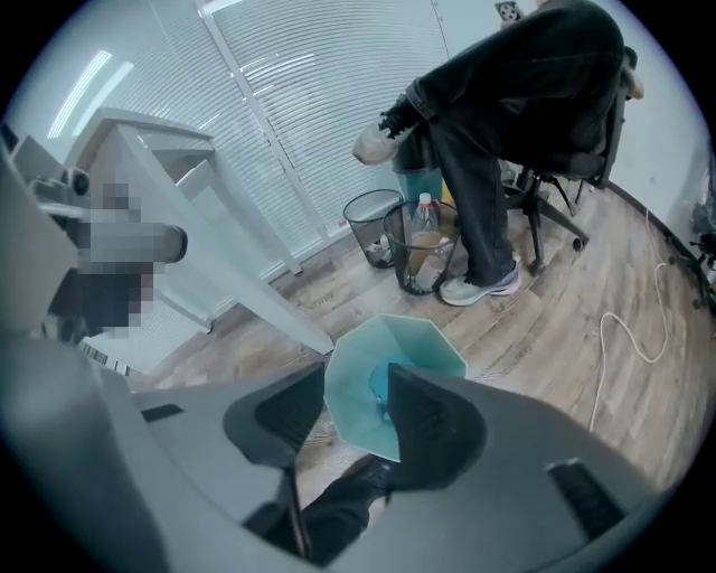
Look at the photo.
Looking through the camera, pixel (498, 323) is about 0.445 meters away.
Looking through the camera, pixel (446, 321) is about 0.515 meters away.
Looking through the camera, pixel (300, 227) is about 0.849 meters away.
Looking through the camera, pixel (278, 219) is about 0.771 meters away.
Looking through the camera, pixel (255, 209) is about 0.668 meters away.
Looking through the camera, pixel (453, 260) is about 0.644 meters away.
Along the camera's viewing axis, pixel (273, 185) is 0.661 meters out.
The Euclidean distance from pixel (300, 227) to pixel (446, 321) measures 0.807 meters.
